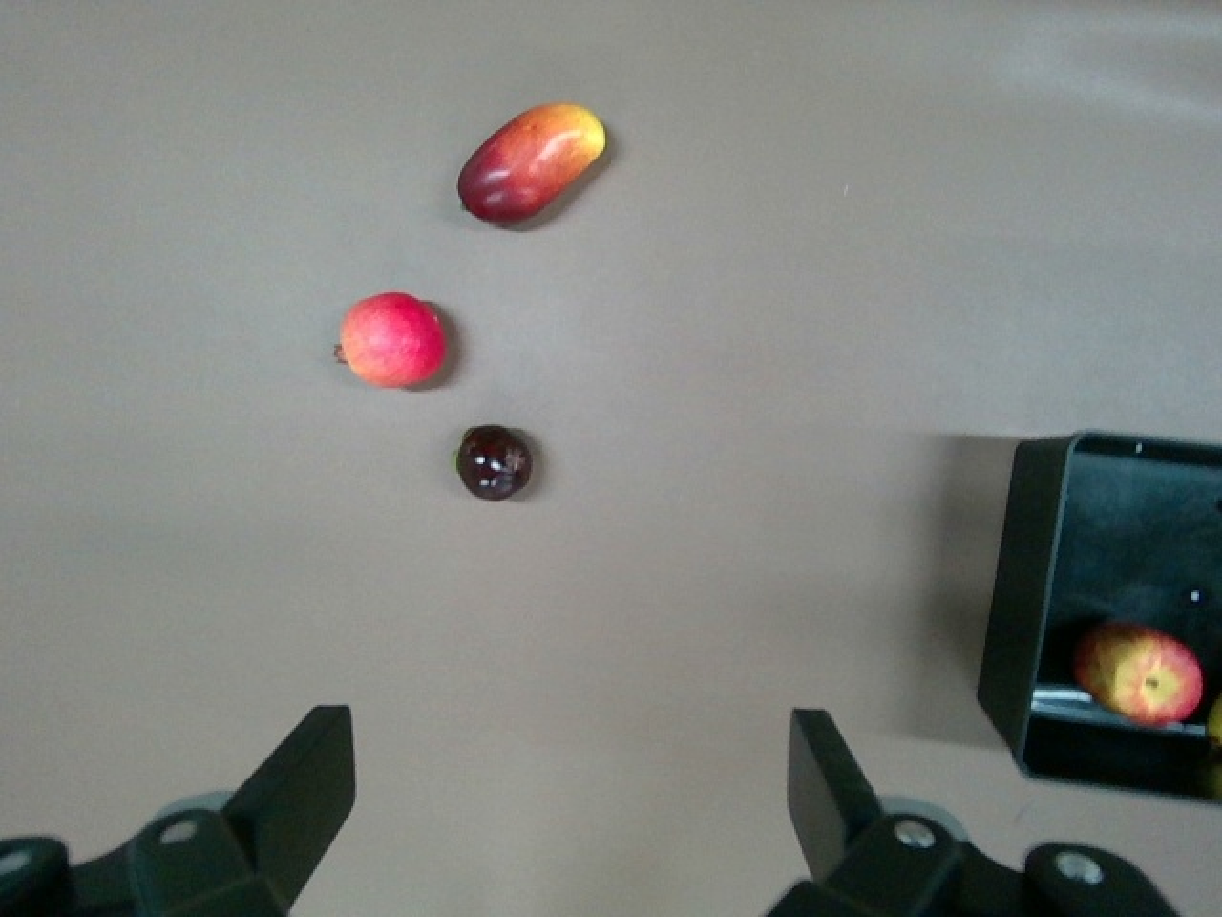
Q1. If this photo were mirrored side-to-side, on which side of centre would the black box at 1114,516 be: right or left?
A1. left

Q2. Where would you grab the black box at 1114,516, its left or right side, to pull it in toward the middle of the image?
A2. left

